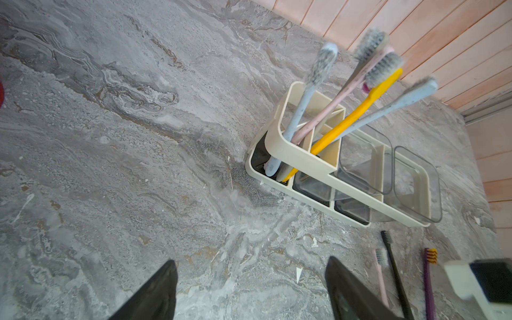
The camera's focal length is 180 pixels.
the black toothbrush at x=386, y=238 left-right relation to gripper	right
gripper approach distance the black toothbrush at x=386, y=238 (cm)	16.1
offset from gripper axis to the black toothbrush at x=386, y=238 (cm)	23.6 right; 16.1 down
